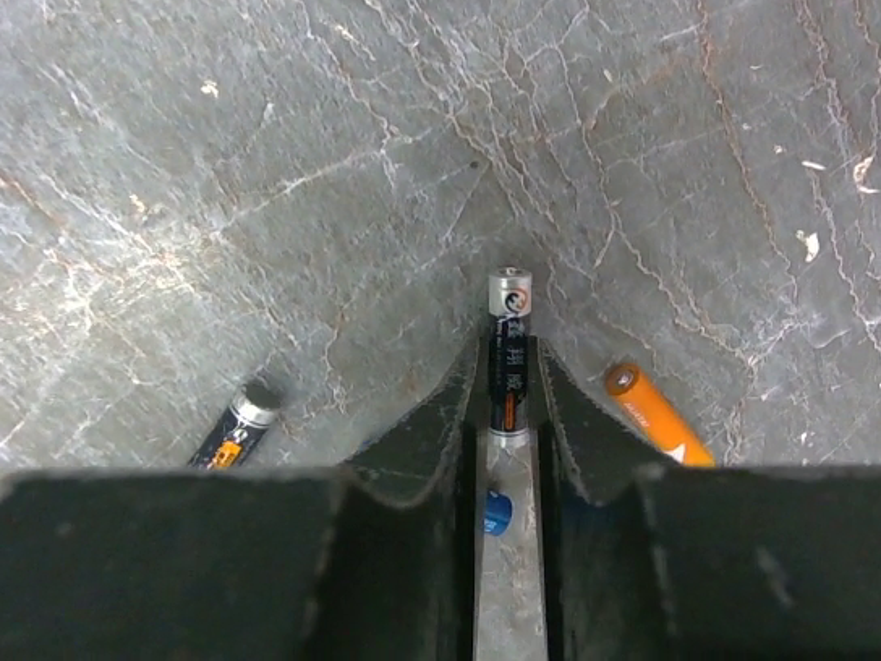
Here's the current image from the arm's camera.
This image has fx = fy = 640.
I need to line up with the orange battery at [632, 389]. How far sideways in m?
Right: 0.032 meters.

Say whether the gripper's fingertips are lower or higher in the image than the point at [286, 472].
Higher.

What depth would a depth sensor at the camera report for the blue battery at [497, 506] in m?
0.160 meters.

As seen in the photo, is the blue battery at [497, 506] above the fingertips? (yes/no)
No.

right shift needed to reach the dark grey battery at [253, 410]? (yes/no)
No.

